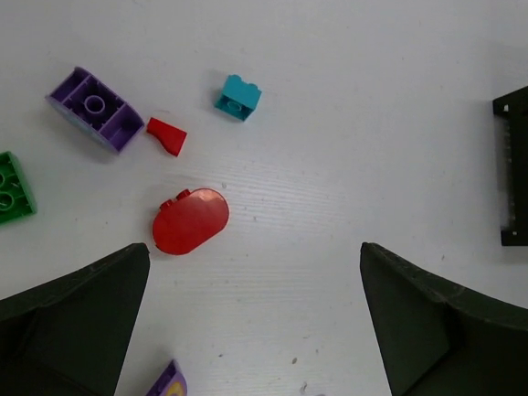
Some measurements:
In the picture, would the green brick at 0,189 be moved right or left to get to the red oval lego at 191,221?
right
To put the green brick at 0,189 where the purple brick at 94,109 is, should it go right or left in the photo?
right
Toward which side of the frame must the teal brick at 237,96 be moved to get to the purple brick at 94,109? Say left or right.
left
In screen terms, is the purple brick at 94,109 up or down from the red oval lego at 191,221?
up
